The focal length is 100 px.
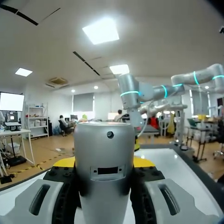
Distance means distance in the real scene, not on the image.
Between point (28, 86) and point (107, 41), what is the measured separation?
4.212 m

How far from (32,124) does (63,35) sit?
377.7 cm

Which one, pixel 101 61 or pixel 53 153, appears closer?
pixel 53 153

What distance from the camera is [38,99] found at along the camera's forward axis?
3922 mm

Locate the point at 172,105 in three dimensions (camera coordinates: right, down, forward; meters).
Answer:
(1.219, -0.134, 1.708)

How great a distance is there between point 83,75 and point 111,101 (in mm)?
2136

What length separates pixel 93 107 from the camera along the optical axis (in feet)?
17.188

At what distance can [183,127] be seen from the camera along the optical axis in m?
1.875

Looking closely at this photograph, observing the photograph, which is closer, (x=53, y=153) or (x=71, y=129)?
(x=53, y=153)

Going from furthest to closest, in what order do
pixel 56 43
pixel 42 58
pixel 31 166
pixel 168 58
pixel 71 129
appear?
pixel 71 129 → pixel 168 58 → pixel 42 58 → pixel 56 43 → pixel 31 166

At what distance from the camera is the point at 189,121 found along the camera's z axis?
6.401 feet

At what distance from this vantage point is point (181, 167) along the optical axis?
305 millimetres

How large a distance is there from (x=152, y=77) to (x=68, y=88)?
402.6 cm

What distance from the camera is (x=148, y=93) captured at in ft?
1.687

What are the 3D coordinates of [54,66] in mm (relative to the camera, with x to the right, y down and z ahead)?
(-1803, -1493, 2514)

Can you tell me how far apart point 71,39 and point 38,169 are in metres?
2.729

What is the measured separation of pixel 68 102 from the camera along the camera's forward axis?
18.812 ft

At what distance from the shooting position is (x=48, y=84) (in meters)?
3.907

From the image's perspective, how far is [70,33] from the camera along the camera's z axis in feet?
4.569

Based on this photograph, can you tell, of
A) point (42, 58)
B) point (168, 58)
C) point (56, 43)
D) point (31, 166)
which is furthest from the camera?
point (168, 58)

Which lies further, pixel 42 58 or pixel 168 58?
pixel 168 58

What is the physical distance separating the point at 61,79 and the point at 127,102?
13.461 feet

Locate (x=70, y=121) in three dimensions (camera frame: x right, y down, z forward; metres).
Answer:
(-2.340, 0.530, 5.195)
